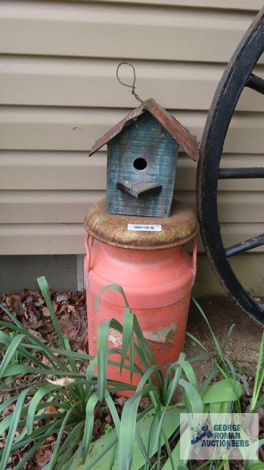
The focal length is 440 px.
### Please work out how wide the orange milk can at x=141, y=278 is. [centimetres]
33.0 centimetres

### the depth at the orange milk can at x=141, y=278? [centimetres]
131.4 centimetres

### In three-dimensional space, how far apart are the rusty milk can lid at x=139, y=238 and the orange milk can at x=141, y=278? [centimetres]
13.2 centimetres

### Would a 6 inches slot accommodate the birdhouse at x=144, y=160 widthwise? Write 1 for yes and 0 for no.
0

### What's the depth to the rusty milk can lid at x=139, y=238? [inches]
49.7 inches

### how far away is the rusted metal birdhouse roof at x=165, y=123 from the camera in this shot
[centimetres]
121.5 centimetres

